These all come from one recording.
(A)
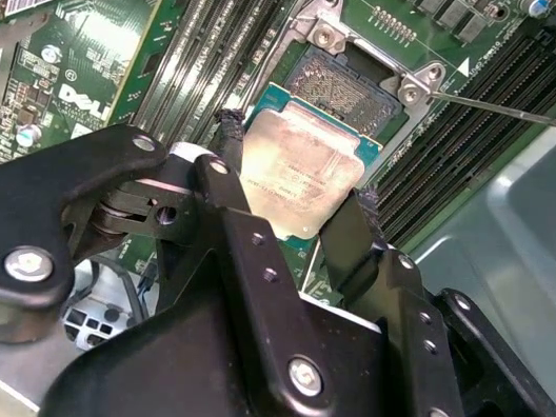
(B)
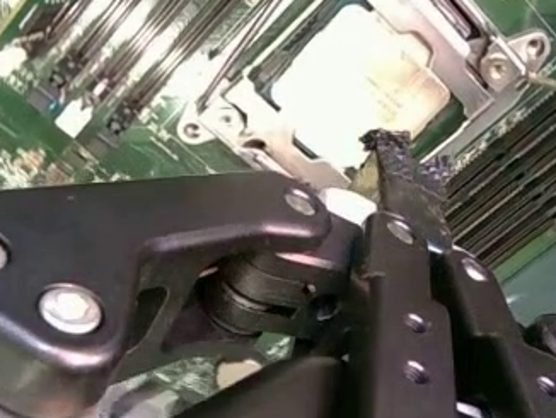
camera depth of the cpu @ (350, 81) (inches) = 7.9
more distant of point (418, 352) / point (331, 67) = point (331, 67)
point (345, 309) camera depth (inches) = 4.0
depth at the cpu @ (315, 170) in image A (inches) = 5.6
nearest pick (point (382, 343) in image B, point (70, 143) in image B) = point (382, 343) in image B
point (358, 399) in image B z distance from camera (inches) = 2.9
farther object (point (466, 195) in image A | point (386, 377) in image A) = point (466, 195) in image A
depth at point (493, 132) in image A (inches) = 7.8
